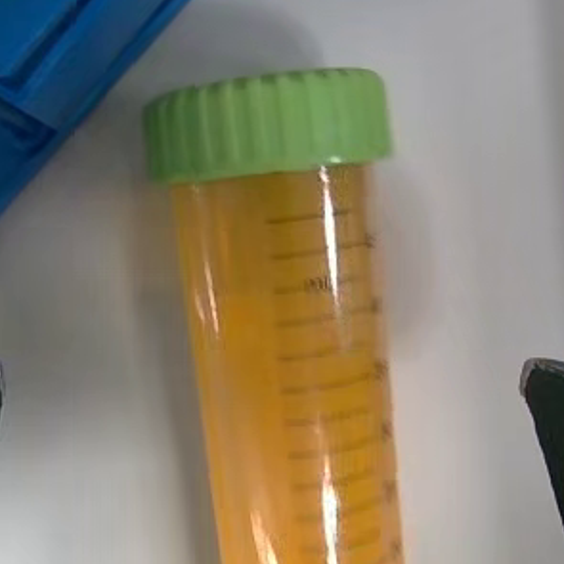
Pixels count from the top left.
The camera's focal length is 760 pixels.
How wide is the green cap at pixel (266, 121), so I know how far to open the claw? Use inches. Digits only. 0.5
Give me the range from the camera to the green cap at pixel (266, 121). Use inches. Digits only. 4.0
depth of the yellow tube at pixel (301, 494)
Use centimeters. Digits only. 11.2
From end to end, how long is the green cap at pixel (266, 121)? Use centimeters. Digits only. 3.5
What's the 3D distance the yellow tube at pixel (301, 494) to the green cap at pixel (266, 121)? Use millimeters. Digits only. 54
